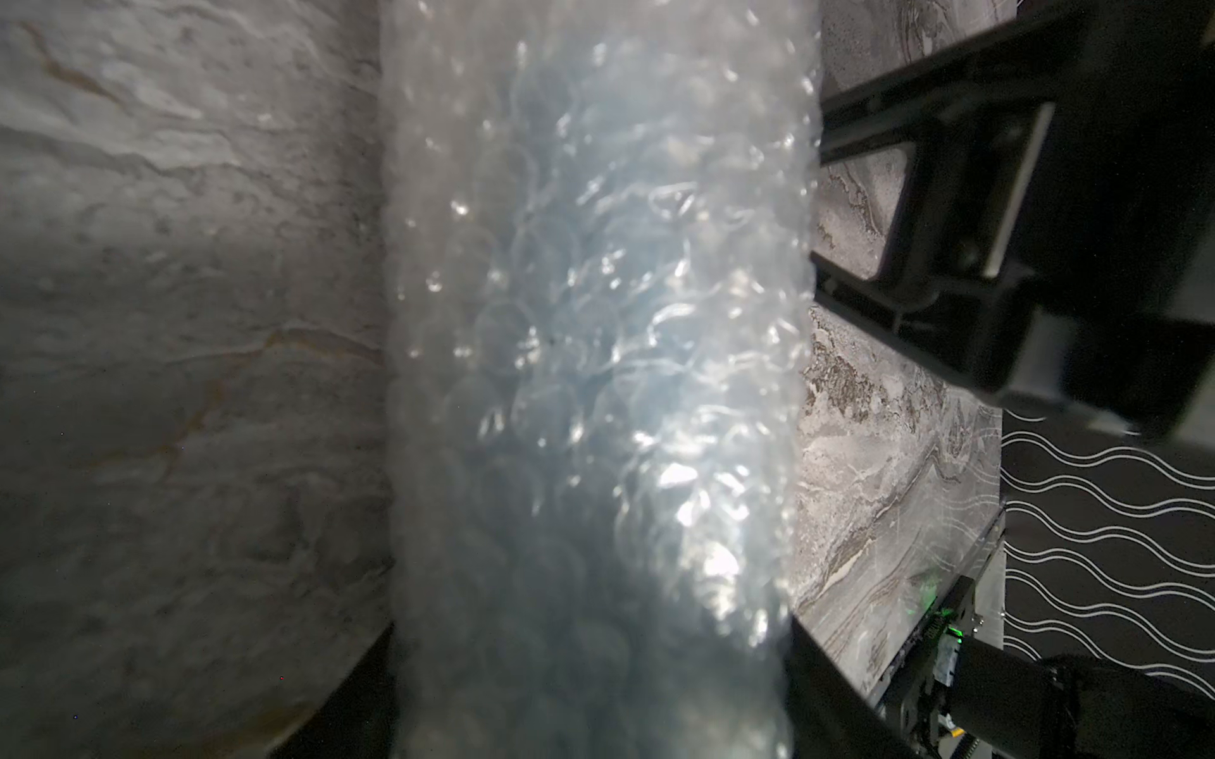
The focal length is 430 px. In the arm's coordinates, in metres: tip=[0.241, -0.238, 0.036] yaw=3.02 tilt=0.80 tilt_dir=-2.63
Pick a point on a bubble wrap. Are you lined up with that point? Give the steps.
Bubble wrap: at (601, 159)
Where the gripper would land if lowered vertically: (539, 558)
Gap right in the image ~ -0.022 m (measured in the arm's xy plane; from this camera angle, the point appears right of the landing spot)
Gap up in the image ~ 0.077 m
Image right, in the arm's axes = (cos(yaw), sin(yaw)) = (cos(3.02), sin(3.02)) = (-0.993, 0.121)
Image up, in the arm's axes = (-sin(yaw), cos(yaw)) = (-0.121, -0.993)
Move = gap right * image right + gap up * image up = -0.022 * (-0.993, 0.121) + 0.077 * (-0.121, -0.993) = (0.013, -0.079) m
Target = tip + move = (0.241, -0.238) + (0.013, -0.079) = (0.254, -0.317) m
Distance to move = sqrt(0.013**2 + (-0.079)**2) = 0.080 m
Lined up (within 0.02 m)? 0.080 >= 0.02, so no
